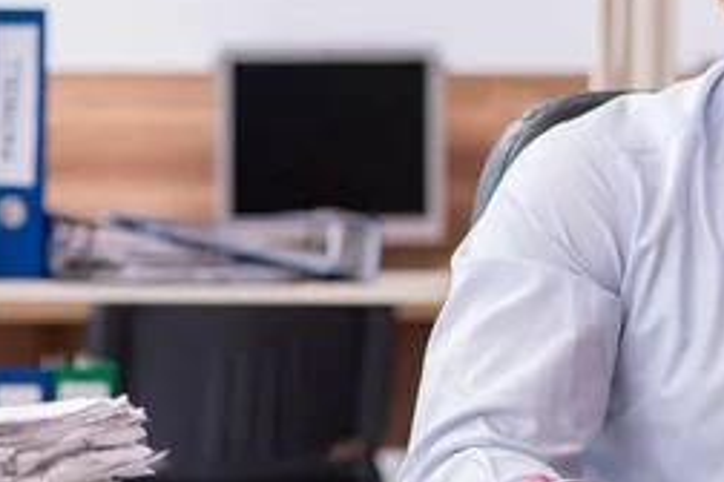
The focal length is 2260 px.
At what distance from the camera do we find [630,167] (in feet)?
6.52

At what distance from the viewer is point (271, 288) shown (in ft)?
10.1

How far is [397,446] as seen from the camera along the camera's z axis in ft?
16.6

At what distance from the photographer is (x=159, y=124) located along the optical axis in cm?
502

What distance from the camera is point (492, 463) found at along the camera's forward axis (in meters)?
1.69

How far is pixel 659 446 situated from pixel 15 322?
3.29 meters

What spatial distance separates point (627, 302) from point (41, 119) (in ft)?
4.08

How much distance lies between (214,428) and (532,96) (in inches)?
44.8

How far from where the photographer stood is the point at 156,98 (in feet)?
16.4

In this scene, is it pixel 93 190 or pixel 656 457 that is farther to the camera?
pixel 93 190

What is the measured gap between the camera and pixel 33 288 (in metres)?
2.99

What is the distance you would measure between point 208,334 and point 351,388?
0.99 feet

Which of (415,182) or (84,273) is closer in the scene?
(84,273)

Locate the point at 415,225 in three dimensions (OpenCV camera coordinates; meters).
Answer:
(0.11, -0.03, 4.87)

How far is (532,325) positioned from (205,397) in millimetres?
2607

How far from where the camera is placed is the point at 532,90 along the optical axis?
5.05m

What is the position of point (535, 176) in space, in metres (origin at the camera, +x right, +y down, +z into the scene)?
(0.15, -0.06, 1.97)

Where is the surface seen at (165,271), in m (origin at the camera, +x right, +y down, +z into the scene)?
(-0.27, 0.04, 3.10)

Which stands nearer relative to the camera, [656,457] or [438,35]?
[656,457]

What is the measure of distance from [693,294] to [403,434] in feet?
10.4

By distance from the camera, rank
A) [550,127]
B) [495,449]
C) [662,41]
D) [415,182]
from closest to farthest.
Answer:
1. [495,449]
2. [550,127]
3. [662,41]
4. [415,182]

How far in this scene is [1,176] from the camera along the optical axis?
3006 millimetres

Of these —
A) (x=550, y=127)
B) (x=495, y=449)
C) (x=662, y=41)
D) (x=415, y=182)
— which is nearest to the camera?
(x=495, y=449)
